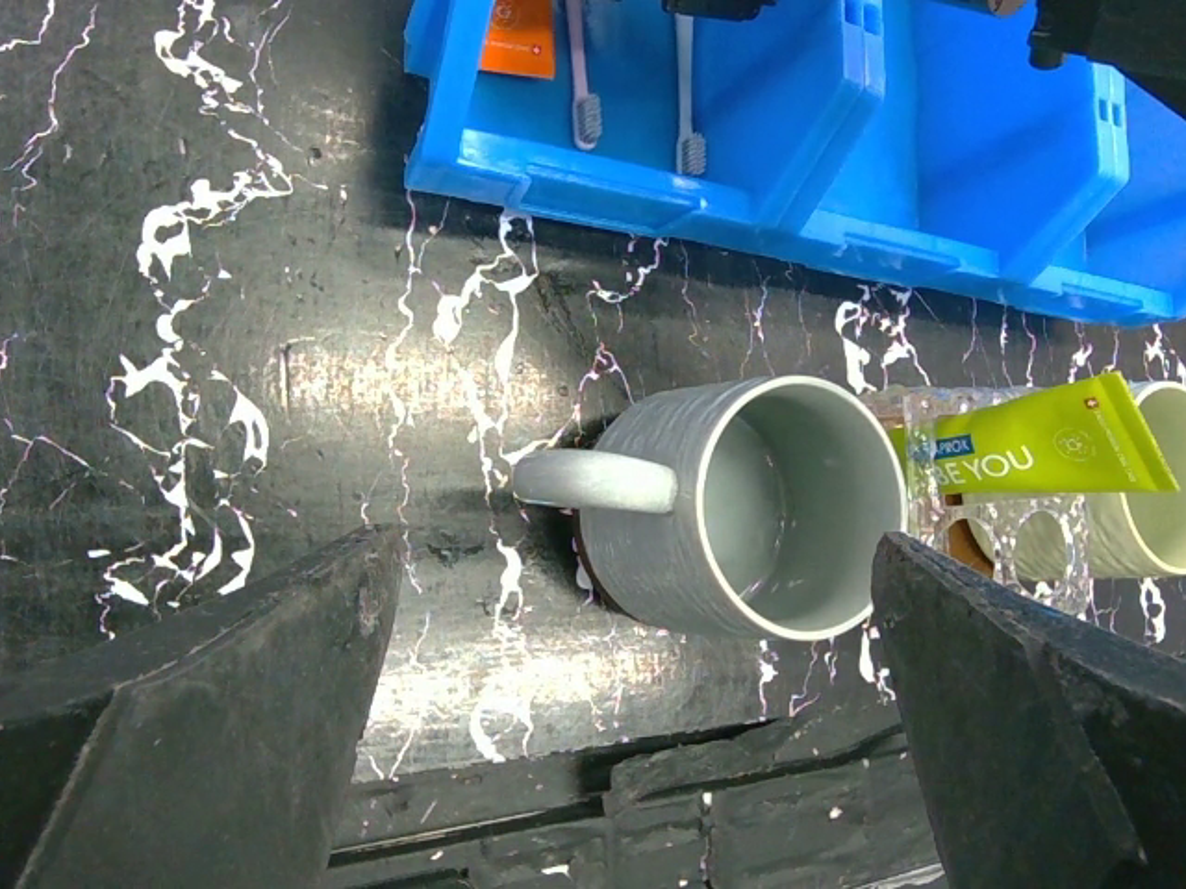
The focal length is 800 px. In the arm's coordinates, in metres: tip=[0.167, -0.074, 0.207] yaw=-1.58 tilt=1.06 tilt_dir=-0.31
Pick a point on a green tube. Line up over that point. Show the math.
Green tube: at (1055, 443)
Where the gripper would land: (411, 543)
Gap right in the image ≈ 0.185 m
Gap up in the image ≈ 0.035 m
Image right, in the arm's axes = (cos(yaw), sin(yaw)) = (cos(-1.58), sin(-1.58)) = (-0.009, -1.000)
Image up, in the arm's axes = (-sin(yaw), cos(yaw)) = (1.000, -0.009)
Move = gap right × image right + gap up × image up = 0.185 × (-0.009, -1.000) + 0.035 × (1.000, -0.009) = (0.033, -0.185) m
Target = tip + move = (0.167, -0.074) + (0.033, -0.185) = (0.200, -0.259) m
Distance to move = √(0.033² + (-0.185)²) = 0.188 m
Lined up before moving (within 0.02 m)? 0.188 ≥ 0.02, so no
